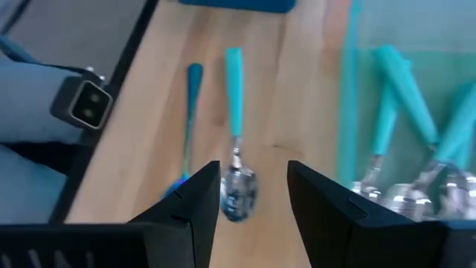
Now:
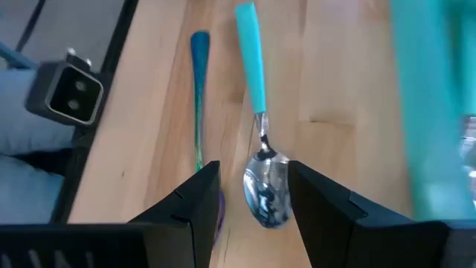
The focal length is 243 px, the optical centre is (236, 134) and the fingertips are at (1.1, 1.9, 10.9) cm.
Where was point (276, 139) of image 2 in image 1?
[245, 157]
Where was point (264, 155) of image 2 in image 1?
[235, 168]
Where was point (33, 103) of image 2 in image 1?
[58, 110]
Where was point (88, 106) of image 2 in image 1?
[99, 114]
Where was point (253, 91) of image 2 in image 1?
[233, 117]
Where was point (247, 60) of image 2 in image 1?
[230, 93]
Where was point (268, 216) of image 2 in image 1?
[233, 212]
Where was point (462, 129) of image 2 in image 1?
[372, 163]
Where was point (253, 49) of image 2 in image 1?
[236, 85]
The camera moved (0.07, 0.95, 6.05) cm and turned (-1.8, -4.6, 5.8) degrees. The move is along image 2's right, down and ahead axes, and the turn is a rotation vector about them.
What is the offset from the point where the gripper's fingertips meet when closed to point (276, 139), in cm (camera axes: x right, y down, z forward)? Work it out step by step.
Match in image 1: (245, 157)
Lens distortion: small, but the point shifts too little to triangulate reliably
Depth by eye: about 18.9 cm
Right of the camera = (x - centre x) * depth / focal length = (276 - 236) * 18.9 / 243 = 3.1 cm
Down from the camera = (y - centre y) * depth / focal length = (139 - 134) * 18.9 / 243 = 0.4 cm
Offset = (right, down, depth) - fingertips = (3.1, 0.4, 18.9) - (1.1, 1.9, 10.9) = (2.0, -1.5, 8.0) cm
Is that point where the fingertips would close? no
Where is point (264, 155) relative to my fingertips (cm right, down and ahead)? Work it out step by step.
Match in image 1: (235, 168)
Lens distortion: small
Without the rotation = (235, 168) rotated by (1.8, 4.6, -5.8) degrees = (258, 159)
Parallax in x = 258 - 264 = -6 px, too small to triangulate
Depth by eye: about 17.7 cm
Right of the camera = (x - centre x) * depth / focal length = (264 - 236) * 17.7 / 243 = 2.0 cm
Down from the camera = (y - centre y) * depth / focal length = (155 - 134) * 17.7 / 243 = 1.5 cm
Offset = (right, down, depth) - fingertips = (2.0, 1.5, 17.7) - (1.1, 1.9, 10.9) = (0.9, -0.4, 6.8) cm
Is that point where the fingertips would close? no
